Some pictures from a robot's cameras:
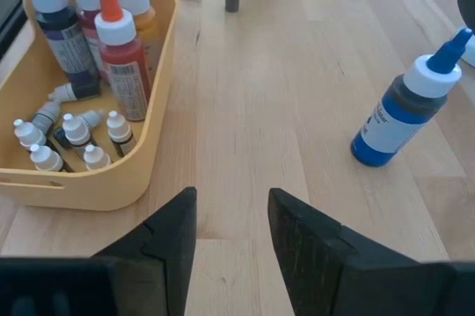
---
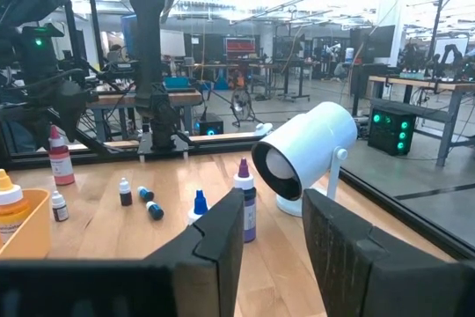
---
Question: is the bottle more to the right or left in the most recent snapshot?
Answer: Left

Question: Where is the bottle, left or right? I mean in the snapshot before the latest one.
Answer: Right

